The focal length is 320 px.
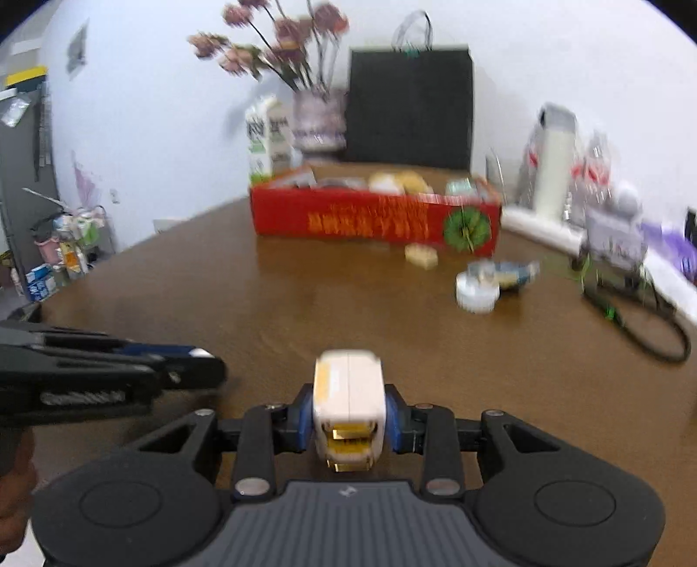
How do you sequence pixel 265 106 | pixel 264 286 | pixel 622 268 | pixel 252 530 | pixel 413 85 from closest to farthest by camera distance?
pixel 252 530 → pixel 264 286 → pixel 622 268 → pixel 413 85 → pixel 265 106

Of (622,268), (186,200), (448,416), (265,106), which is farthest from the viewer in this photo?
(186,200)

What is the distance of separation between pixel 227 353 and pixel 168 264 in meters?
0.229

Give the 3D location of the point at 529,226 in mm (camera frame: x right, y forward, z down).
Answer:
(283, 443, -139)

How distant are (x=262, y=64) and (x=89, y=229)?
4.390ft

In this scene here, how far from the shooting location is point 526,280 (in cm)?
27.4

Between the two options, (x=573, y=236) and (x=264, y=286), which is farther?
(x=573, y=236)

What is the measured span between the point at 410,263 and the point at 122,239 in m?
1.674

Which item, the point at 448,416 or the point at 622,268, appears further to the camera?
the point at 622,268

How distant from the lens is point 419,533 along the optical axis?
4.4 centimetres

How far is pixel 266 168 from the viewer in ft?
2.063

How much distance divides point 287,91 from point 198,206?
54.7cm

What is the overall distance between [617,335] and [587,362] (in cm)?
7.6

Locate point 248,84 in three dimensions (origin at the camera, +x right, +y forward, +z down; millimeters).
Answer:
(-291, 718, -653)

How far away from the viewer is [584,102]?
1.389 feet

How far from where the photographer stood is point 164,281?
332 mm

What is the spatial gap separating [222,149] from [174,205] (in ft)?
1.226

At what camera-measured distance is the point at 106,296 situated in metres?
0.307

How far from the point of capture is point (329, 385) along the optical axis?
12.8cm

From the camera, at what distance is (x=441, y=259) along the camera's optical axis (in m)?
0.364

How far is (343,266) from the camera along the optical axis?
13.75 inches

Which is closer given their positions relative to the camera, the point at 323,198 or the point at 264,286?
the point at 264,286

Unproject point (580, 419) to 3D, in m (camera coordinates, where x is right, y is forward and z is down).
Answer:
(0.151, 0.165, 0.069)
